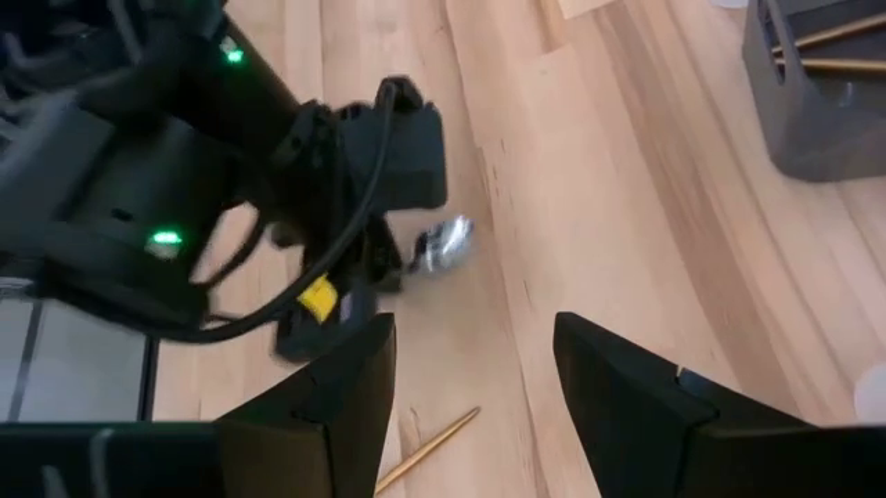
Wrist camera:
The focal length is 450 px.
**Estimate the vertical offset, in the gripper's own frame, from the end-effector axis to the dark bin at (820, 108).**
up 4.5cm

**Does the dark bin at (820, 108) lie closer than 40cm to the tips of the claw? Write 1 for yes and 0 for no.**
1

